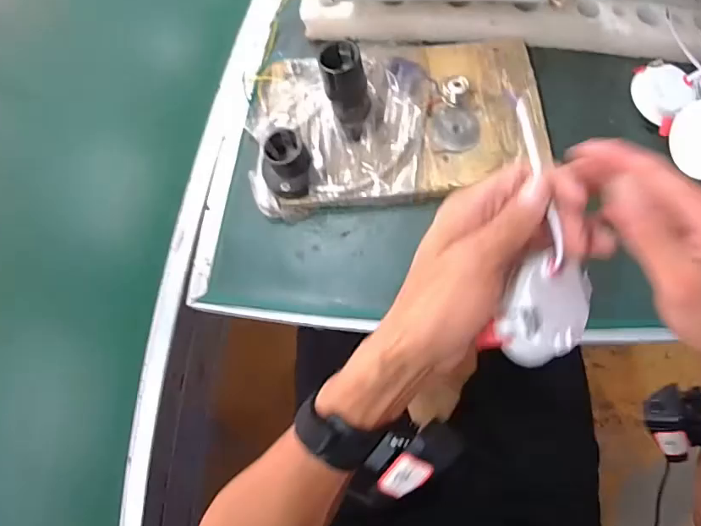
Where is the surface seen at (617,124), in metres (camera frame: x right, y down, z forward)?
(0.263, -0.129, 0.449)

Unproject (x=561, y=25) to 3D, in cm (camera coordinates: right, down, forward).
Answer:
(21.3, -23.5, 45.3)

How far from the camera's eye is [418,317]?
26.8 cm

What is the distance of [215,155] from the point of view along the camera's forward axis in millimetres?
531

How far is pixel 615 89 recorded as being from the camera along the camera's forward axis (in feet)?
1.50

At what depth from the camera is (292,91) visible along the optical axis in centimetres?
49.1

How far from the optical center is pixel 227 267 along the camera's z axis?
48.2 centimetres

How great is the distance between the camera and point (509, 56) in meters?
0.47

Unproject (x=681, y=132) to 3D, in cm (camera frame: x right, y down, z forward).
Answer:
(30.7, -11.0, 40.1)

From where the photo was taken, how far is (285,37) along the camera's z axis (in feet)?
1.80

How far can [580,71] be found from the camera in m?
0.48

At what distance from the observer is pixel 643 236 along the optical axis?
0.773 ft
